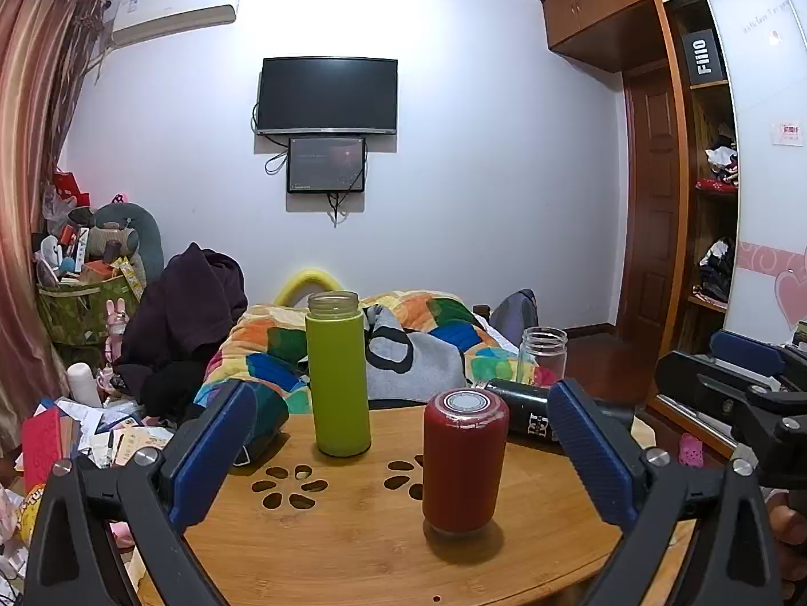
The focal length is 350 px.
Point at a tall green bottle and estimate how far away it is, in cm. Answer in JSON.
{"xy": [339, 374], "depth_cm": 34.8}
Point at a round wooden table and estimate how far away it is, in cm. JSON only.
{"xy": [344, 552], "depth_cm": 21.9}
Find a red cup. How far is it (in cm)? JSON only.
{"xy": [464, 461], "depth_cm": 21.2}
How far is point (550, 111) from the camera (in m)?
1.988
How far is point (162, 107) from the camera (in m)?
1.469
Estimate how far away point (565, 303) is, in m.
2.290
